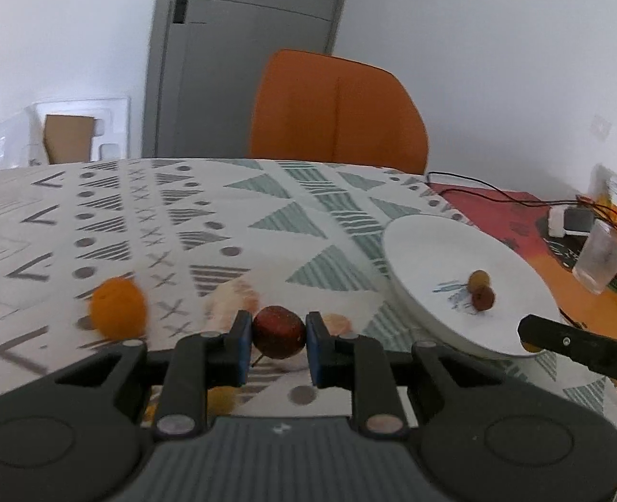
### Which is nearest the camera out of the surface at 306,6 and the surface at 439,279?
the surface at 439,279

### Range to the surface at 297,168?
51.2 centimeters

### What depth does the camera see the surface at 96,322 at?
19.6 centimeters

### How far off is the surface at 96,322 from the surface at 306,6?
174.1 centimeters

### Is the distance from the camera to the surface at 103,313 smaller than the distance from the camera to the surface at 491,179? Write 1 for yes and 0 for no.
1

